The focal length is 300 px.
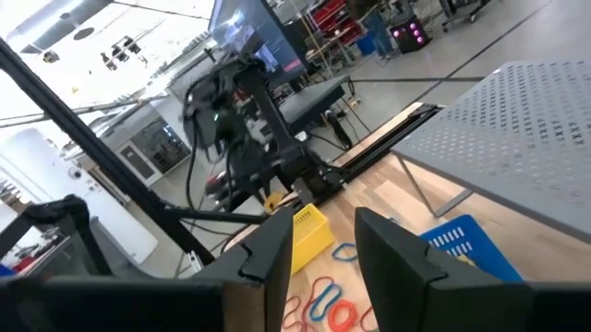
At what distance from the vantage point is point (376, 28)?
4908mm

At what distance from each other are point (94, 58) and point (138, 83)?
568 mm

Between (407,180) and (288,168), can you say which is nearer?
(407,180)

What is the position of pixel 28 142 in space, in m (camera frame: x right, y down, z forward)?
(-3.173, -0.301, 3.517)

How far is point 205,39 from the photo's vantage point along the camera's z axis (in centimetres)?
430.4

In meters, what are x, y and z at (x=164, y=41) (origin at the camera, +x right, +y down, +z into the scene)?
(-1.799, -1.729, 4.084)

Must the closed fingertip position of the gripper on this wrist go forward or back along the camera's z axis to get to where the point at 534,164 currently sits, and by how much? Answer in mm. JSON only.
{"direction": "forward", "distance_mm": 166}

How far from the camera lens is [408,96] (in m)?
3.320

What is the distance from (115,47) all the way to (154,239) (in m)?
2.666

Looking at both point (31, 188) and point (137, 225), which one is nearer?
point (31, 188)

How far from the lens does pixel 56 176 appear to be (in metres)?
3.623

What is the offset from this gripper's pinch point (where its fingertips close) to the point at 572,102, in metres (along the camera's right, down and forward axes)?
(0.277, -0.086, 0.199)

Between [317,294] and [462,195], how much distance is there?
308 mm

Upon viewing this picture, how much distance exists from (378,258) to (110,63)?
4.748 metres

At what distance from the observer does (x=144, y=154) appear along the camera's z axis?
4.407 metres

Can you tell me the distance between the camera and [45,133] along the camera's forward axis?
374.2 cm

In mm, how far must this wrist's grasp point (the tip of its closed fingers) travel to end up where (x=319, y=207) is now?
688

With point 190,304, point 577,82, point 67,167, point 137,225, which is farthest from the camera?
point 137,225

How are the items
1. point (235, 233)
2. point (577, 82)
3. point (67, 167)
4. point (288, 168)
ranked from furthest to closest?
point (67, 167), point (235, 233), point (288, 168), point (577, 82)

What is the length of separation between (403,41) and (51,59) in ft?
15.724

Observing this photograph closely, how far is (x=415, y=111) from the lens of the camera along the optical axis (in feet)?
2.824

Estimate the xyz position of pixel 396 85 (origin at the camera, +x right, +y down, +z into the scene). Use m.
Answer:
(1.300, -1.067, 3.859)

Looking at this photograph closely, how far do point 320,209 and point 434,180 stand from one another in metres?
0.288

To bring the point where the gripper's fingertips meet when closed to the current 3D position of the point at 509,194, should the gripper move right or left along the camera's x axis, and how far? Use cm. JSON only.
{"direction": "right", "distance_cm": 18.0}

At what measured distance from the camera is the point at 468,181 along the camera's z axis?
1.018ft

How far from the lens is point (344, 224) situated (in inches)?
25.95

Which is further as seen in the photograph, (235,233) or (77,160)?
(77,160)
